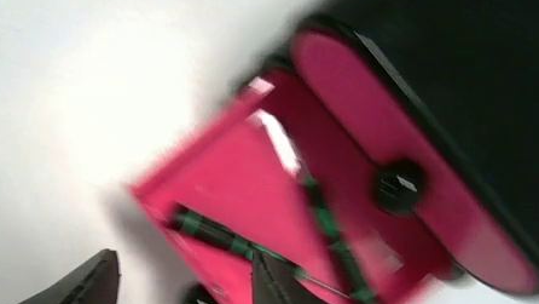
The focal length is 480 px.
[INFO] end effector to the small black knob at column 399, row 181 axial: 3.2 in
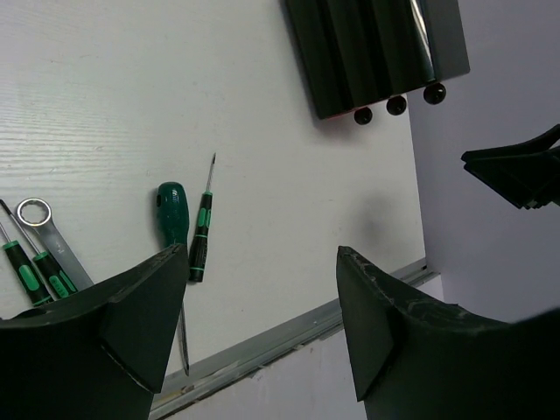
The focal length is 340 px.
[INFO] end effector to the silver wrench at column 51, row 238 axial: 3.0 in
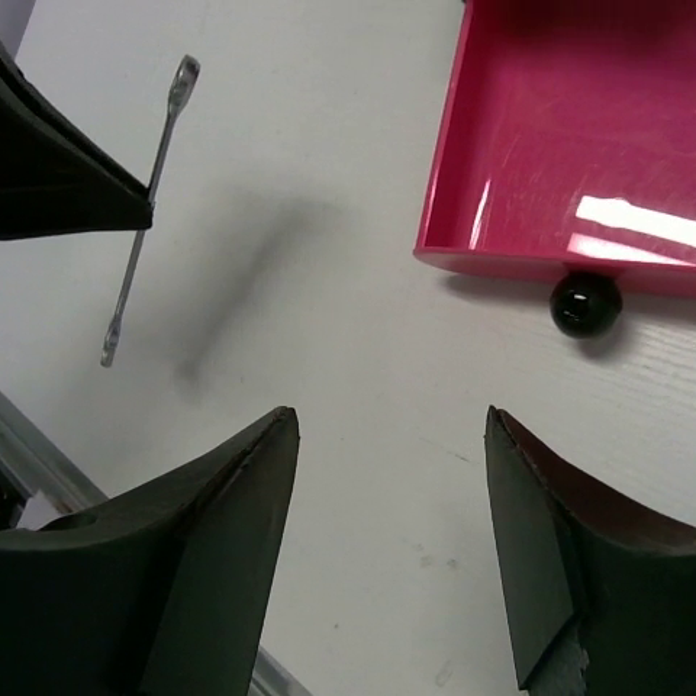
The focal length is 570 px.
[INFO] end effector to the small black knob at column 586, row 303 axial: 3.4 in
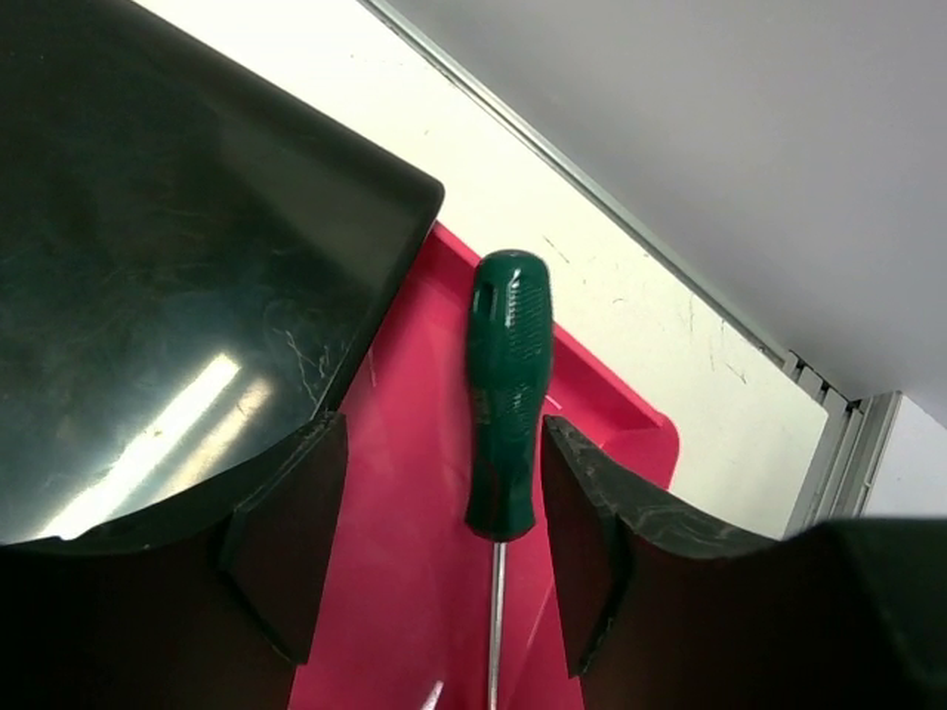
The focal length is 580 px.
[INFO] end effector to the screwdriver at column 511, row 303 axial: 2.1 in
